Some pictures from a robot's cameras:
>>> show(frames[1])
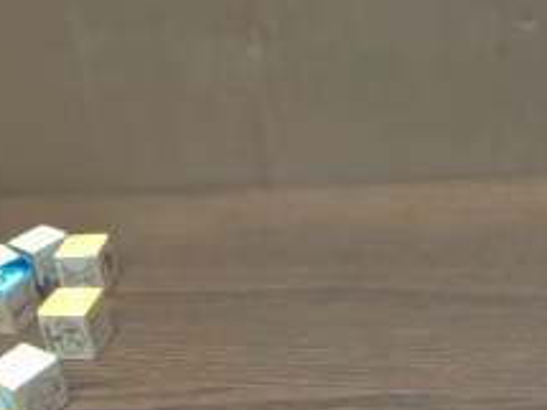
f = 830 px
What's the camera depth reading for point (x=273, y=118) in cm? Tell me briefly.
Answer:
Roughly 63.7 centimetres from the viewpoint.
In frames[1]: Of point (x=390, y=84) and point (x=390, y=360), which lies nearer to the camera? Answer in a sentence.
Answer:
That's point (x=390, y=360).
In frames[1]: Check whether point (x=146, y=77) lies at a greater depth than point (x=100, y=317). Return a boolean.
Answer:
True
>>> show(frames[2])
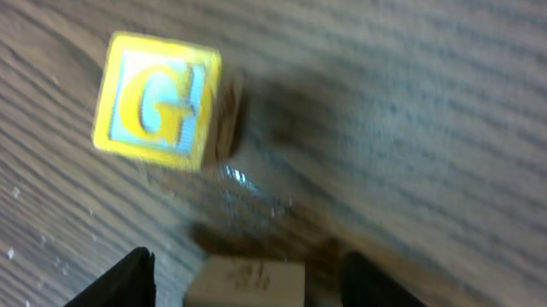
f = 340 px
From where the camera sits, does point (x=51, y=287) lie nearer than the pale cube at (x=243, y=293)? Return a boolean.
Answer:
False
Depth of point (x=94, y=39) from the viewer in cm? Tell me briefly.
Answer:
Approximately 11.5 centimetres.
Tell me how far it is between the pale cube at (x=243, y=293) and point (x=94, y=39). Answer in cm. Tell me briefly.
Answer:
Around 9.8 centimetres, point to point.
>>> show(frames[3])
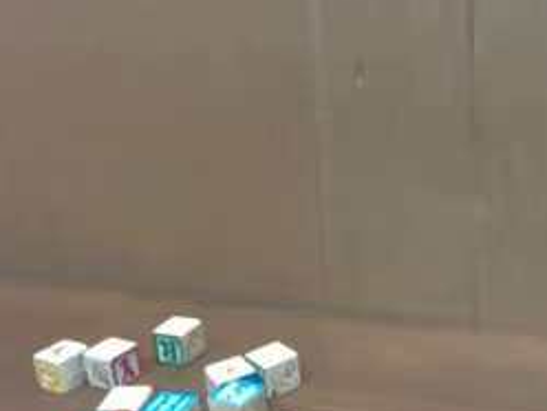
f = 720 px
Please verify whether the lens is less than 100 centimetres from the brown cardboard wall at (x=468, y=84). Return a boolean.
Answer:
True
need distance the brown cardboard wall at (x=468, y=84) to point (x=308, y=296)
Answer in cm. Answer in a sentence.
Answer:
That's roughly 26.6 centimetres.
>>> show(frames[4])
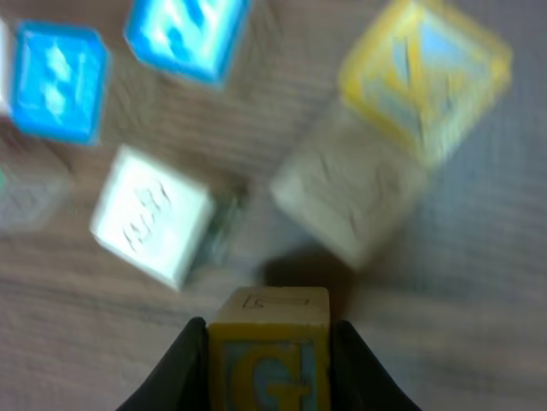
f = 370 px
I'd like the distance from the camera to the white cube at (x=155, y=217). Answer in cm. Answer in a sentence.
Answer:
I'd say 10.6 centimetres.
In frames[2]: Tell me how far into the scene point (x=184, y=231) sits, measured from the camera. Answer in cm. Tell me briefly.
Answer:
Estimated at 11.5 centimetres.
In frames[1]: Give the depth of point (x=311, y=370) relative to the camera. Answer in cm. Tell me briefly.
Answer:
Roughly 43.0 centimetres from the viewpoint.
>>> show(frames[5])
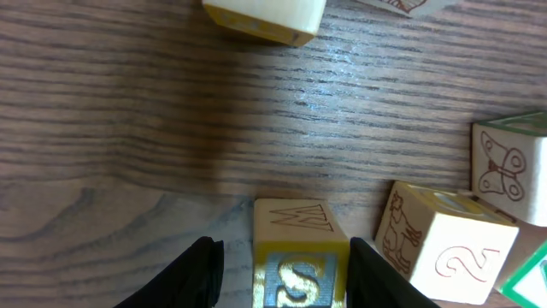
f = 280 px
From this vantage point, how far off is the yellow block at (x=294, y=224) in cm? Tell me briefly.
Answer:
9.4 centimetres, roughly.
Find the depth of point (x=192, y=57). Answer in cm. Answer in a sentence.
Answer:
It's roughly 9.9 centimetres from the lens.
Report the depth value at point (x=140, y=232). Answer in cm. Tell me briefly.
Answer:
Approximately 11.5 centimetres.
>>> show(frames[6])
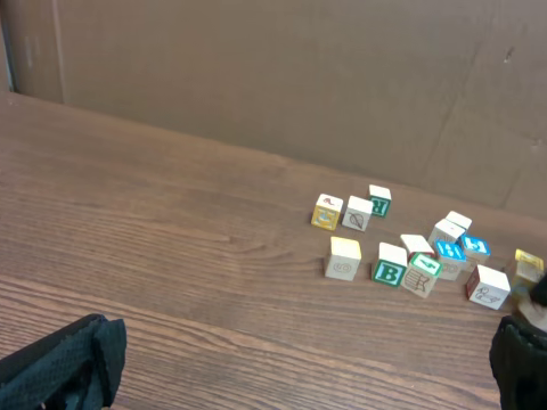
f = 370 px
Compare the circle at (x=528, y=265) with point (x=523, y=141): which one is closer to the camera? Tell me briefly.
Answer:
The circle at (x=528, y=265), by the look of it.
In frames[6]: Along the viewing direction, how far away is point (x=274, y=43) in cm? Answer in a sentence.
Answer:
It's 56.8 centimetres away.
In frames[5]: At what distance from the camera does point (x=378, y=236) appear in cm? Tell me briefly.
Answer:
About 11.8 centimetres.
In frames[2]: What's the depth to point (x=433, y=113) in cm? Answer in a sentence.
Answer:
I'd say 10.7 centimetres.
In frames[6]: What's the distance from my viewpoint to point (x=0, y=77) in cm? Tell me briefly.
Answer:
68.1 centimetres, roughly.
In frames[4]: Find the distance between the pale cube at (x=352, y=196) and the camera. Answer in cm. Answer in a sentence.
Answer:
It's roughly 9.1 centimetres from the lens.
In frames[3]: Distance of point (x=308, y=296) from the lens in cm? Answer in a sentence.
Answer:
That's 71.2 centimetres.
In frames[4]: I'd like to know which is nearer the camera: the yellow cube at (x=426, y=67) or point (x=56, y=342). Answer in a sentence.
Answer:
The yellow cube at (x=426, y=67) sits closer.
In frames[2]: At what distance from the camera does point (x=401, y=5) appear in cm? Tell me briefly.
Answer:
10.6 centimetres.
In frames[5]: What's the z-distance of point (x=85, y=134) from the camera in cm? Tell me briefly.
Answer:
10.4 centimetres, roughly.
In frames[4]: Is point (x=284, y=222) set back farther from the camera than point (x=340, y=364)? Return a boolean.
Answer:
True
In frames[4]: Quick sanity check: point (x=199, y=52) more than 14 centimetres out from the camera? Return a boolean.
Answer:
False
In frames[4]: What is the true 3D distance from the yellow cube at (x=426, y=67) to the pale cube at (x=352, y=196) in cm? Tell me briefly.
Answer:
About 3.5 centimetres.
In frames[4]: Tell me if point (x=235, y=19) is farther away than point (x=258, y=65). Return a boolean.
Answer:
False
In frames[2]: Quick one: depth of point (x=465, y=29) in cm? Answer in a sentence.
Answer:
It's 10.5 centimetres away.
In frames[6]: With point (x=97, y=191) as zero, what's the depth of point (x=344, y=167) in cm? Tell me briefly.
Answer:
19.7 centimetres, approximately.
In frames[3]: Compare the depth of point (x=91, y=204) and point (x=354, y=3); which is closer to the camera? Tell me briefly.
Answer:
point (x=354, y=3)
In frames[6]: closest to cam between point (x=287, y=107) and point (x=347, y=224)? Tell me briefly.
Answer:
Point (x=347, y=224), I think.
